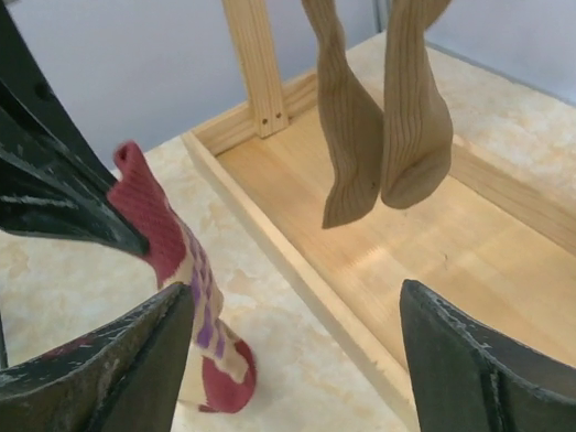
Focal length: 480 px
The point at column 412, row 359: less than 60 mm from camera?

No

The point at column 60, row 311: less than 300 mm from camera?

No

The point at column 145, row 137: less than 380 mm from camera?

No

